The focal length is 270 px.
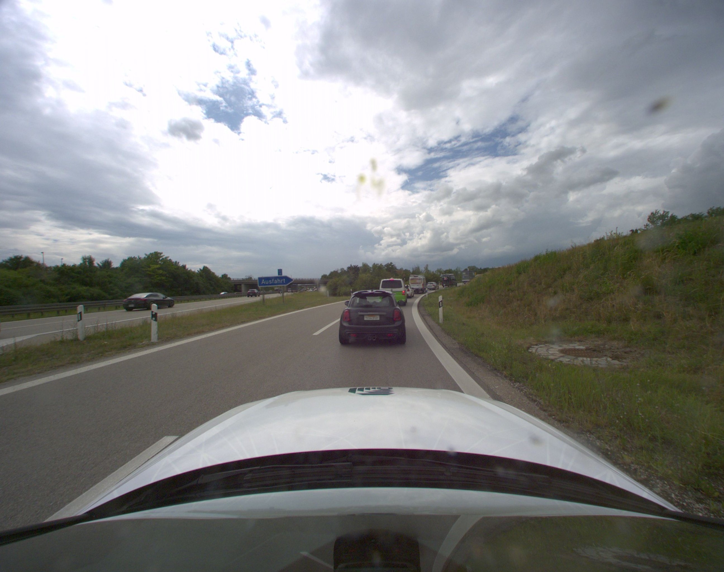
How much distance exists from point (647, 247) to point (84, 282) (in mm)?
70103

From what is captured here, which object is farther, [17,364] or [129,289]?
[129,289]

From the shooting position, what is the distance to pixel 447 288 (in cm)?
5011

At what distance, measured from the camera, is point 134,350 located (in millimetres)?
6726

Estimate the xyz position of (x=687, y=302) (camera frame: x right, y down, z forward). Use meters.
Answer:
(7.21, 0.41, 6.10)

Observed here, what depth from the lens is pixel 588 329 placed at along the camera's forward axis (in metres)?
7.07

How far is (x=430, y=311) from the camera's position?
46.0ft

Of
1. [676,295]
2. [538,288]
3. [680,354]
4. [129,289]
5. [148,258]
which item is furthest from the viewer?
[148,258]

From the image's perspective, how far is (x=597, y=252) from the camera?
10.8 meters

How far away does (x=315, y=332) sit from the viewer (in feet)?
29.3

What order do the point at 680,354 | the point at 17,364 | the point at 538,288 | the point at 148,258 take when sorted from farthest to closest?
the point at 148,258, the point at 538,288, the point at 17,364, the point at 680,354

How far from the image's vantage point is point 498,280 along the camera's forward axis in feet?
63.4

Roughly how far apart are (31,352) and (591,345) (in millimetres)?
13419

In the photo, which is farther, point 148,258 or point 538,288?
point 148,258

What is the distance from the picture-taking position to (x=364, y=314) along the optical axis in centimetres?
686

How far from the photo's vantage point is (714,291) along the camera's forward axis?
5.70 metres

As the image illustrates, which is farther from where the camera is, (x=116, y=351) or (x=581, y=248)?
(x=581, y=248)

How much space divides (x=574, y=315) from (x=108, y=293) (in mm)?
67064

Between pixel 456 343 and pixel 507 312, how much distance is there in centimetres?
640

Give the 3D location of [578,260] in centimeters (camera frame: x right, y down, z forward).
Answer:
(940, -105, 1206)

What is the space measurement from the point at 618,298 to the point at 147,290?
76.9 metres

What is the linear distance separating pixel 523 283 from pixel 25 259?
97.7 meters

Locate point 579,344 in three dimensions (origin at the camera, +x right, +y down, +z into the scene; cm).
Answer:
(505, 141, 644)
